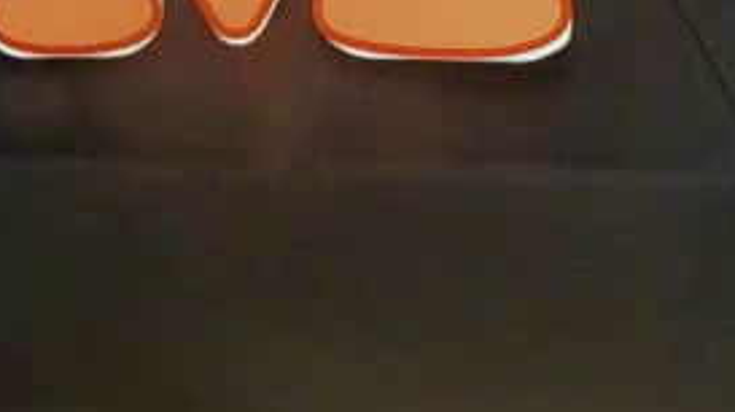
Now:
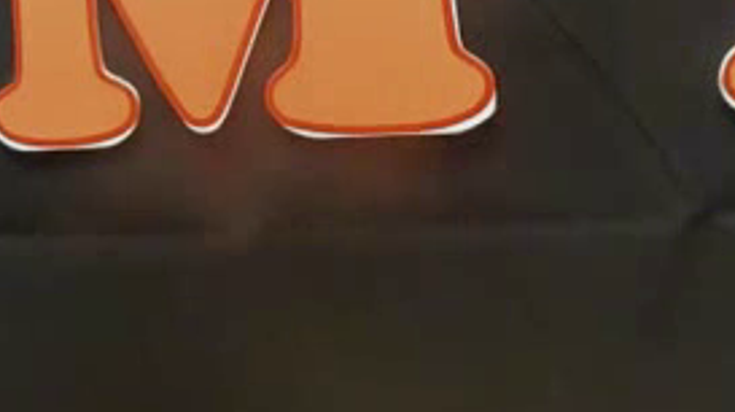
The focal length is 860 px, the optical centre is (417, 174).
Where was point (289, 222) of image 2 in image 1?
[318, 154]
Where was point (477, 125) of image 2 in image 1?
[548, 55]
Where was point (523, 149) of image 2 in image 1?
[588, 87]
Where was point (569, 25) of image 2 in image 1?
out of view
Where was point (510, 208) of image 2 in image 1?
[565, 151]
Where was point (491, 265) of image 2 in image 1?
[540, 211]
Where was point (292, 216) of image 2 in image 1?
[322, 148]
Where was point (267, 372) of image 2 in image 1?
[277, 322]
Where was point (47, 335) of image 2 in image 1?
[25, 272]
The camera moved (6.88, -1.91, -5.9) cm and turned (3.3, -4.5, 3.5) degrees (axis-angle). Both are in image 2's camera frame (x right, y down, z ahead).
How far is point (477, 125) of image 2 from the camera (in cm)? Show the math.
Same point in image 1: (548, 55)
Lens distortion: too large to triangulate
Estimated depth ≈ 54.2 cm
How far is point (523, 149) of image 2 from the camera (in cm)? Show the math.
Same point in image 1: (588, 87)
Lens distortion: too large to triangulate
Estimated depth ≈ 54.5 cm
